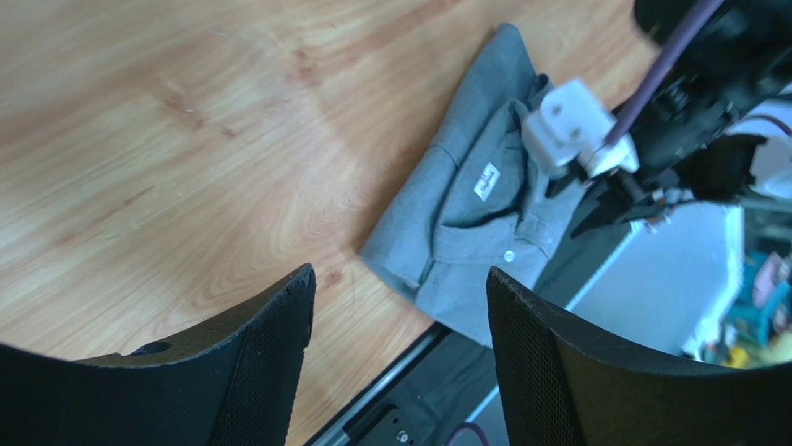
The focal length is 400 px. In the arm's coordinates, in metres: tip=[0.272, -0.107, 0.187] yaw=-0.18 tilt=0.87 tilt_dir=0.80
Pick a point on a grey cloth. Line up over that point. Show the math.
Grey cloth: at (471, 218)
Going straight down, the gripper lands at: (265, 213)
Error right in the picture ≈ 0.176 m
Error up in the picture ≈ -0.014 m
Picture right, in the arm's axes = (cos(yaw), sin(yaw)) = (cos(-0.18), sin(-0.18)) = (0.984, -0.179)
Picture up, in the arm's axes = (-sin(yaw), cos(yaw)) = (0.179, 0.984)
Move = error right * picture right + error up * picture up = 0.176 * (0.984, -0.179) + (-0.014) * (0.179, 0.984) = (0.171, -0.045) m
Target = tip + move = (0.272, -0.107) + (0.171, -0.045) = (0.443, -0.152) m
Distance to move = sqrt(0.171^2 + (-0.045)^2) = 0.177 m
Lined up to begin with (within 0.02 m)? 0.177 >= 0.02, so no
